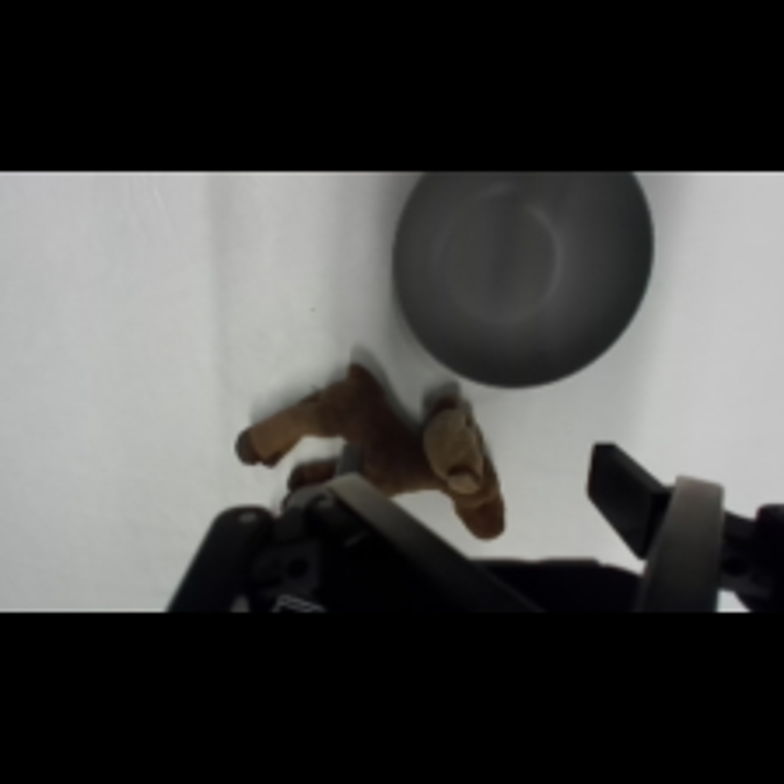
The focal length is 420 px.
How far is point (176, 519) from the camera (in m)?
0.41
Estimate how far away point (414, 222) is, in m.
0.32
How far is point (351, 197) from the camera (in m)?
0.34
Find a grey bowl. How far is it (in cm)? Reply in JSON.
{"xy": [509, 278], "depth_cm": 34.9}
